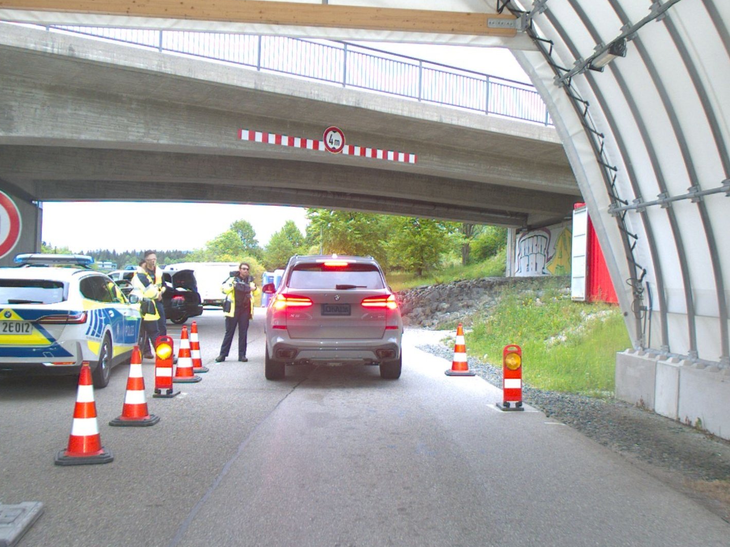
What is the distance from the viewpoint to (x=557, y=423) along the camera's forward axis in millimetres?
8637

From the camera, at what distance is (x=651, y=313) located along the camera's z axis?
11.1m

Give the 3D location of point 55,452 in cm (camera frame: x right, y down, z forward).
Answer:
(-257, 142, 692)

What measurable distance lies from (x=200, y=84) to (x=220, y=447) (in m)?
14.3

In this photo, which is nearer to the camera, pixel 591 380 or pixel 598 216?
pixel 598 216

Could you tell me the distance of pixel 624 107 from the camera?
982 centimetres

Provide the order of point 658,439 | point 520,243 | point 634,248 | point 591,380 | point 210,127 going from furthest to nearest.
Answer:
point 520,243 → point 210,127 → point 591,380 → point 634,248 → point 658,439

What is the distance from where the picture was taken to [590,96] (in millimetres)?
10431

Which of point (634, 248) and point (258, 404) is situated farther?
point (634, 248)

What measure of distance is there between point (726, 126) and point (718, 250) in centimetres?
139

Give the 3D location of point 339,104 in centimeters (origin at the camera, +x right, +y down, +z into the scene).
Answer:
(-67, -424, 2169)

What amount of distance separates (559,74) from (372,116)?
12.7 meters

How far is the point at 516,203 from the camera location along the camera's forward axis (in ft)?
114

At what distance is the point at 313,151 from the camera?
23.7 meters

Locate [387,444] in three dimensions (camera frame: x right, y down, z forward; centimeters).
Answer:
(20, 147, 743)

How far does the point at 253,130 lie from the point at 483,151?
27.2 ft

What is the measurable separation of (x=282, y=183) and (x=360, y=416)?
67.8 feet

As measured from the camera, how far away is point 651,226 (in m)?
10.1

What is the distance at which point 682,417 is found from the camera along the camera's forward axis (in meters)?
9.24

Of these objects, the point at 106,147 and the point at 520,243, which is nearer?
the point at 106,147

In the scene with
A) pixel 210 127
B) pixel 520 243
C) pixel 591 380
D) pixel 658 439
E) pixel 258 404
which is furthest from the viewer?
pixel 520 243

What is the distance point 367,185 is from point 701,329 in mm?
21710

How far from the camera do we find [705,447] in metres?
7.70
